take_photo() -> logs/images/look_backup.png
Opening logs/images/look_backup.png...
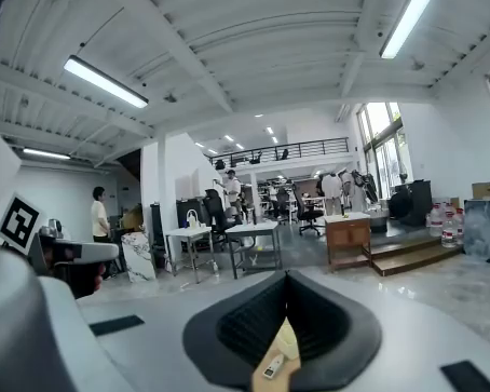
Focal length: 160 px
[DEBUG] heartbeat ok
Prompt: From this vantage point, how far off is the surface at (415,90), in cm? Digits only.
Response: 154

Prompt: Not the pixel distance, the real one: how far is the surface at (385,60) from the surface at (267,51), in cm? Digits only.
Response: 167

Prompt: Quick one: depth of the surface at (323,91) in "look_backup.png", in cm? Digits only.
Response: 215

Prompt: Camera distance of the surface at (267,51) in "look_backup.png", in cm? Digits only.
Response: 154

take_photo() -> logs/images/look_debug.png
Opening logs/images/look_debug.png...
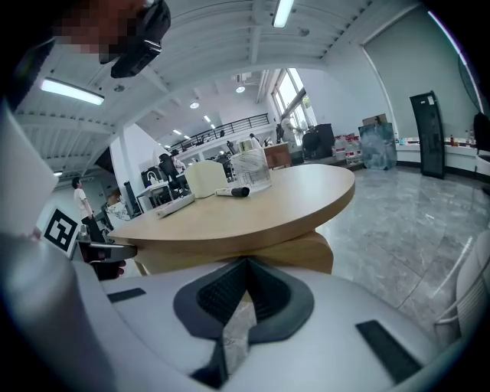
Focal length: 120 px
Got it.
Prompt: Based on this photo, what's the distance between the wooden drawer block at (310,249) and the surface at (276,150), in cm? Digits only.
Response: 201

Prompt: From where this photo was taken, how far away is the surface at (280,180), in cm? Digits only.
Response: 24

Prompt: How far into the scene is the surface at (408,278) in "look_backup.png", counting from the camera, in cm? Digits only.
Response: 118

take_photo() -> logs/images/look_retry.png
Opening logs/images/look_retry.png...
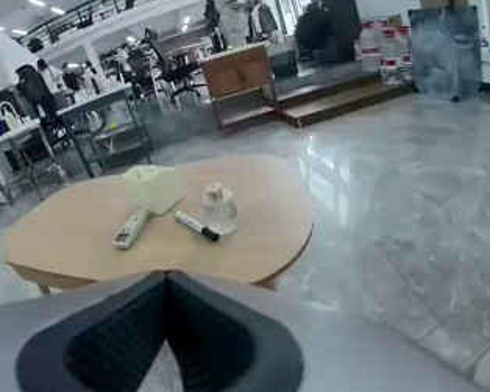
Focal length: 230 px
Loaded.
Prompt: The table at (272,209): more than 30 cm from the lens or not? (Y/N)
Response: Y.

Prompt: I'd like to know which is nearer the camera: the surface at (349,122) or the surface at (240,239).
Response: surface at (240,239)

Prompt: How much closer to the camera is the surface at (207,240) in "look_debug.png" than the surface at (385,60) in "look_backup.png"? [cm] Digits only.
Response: 120

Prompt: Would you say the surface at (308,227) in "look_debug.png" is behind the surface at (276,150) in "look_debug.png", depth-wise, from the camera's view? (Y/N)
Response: N.

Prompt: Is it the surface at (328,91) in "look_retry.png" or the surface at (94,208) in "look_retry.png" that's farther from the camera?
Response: surface at (328,91) in "look_retry.png"

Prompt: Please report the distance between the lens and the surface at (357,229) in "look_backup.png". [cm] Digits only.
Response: 180

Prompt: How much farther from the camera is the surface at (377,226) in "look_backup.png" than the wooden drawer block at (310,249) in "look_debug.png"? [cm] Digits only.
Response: 213

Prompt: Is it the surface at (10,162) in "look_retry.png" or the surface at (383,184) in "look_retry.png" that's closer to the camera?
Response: surface at (383,184) in "look_retry.png"

